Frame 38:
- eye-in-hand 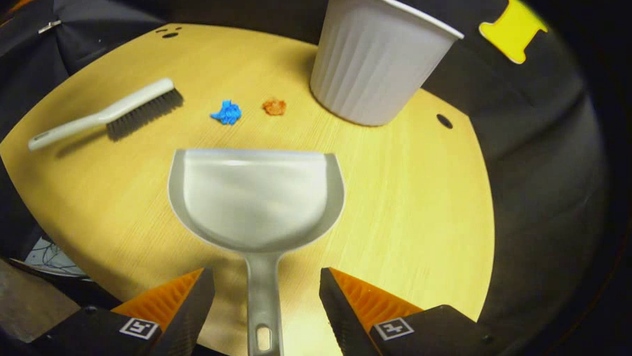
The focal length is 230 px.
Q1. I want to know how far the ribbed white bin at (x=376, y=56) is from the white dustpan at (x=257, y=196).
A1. 26.5 cm

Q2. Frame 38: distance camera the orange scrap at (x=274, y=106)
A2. 35.1 cm

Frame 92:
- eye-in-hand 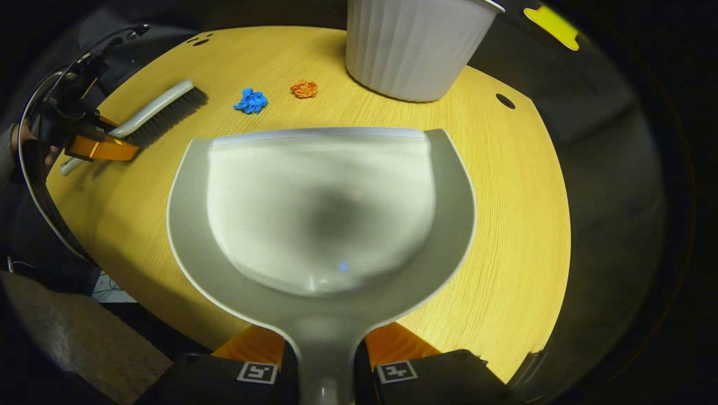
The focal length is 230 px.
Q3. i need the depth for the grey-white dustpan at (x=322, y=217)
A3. 16.5 cm

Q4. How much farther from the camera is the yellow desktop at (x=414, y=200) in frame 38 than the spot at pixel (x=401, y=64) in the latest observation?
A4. 9.1 cm

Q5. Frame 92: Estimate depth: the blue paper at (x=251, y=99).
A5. 26.3 cm

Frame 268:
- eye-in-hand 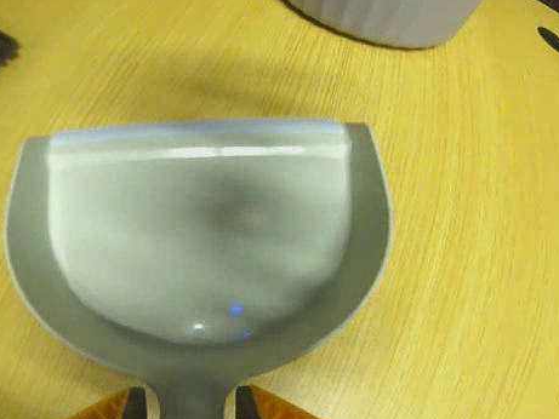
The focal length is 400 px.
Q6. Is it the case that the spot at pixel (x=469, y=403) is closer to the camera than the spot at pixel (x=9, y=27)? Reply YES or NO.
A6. YES

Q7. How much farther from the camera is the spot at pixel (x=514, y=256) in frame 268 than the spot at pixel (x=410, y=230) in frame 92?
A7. 7.7 cm

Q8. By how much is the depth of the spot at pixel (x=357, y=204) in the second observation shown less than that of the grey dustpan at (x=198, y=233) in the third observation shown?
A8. 3.3 cm

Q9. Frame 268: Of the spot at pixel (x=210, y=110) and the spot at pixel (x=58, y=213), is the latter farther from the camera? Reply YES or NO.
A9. NO

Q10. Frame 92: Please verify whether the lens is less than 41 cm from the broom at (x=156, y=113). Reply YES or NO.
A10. YES

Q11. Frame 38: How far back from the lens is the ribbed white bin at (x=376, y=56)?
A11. 26.0 cm

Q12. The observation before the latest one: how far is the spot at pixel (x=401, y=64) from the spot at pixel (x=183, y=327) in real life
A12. 44.2 cm

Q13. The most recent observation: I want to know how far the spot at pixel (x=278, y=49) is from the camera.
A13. 28.2 cm

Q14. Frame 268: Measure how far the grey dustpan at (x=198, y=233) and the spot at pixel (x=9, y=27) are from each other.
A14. 30.4 cm

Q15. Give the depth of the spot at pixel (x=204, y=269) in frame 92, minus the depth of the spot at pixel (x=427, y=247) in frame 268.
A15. -12.3 cm

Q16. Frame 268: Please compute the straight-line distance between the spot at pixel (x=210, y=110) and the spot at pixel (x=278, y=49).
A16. 8.6 cm

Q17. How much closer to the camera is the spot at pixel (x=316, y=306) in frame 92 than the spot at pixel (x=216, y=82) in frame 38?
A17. 24.3 cm

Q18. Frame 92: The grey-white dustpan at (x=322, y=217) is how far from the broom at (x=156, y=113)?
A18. 30.5 cm

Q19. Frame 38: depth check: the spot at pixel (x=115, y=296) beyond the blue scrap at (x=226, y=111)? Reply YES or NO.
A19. NO

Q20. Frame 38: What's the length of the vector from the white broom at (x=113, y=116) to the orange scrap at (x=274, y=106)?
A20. 25.7 cm

